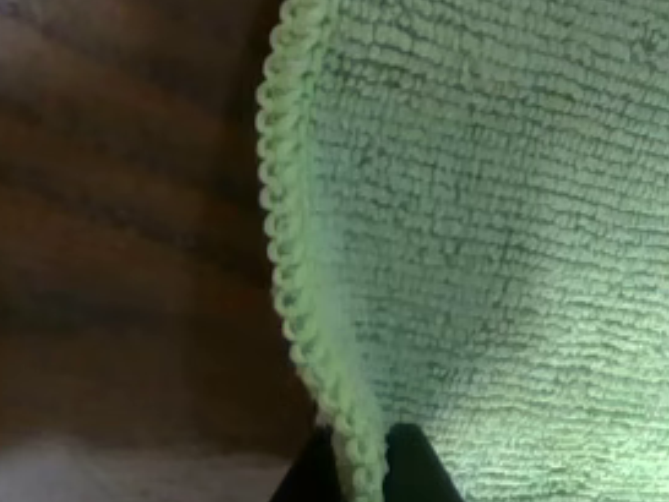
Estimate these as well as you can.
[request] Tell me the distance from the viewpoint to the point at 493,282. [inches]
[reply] 3.6 inches
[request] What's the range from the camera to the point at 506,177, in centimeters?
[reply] 8.7 centimeters
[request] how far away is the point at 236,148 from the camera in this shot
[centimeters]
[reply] 8.2 centimeters
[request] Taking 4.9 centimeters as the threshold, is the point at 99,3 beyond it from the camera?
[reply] yes
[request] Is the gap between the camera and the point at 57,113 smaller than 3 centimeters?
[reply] no
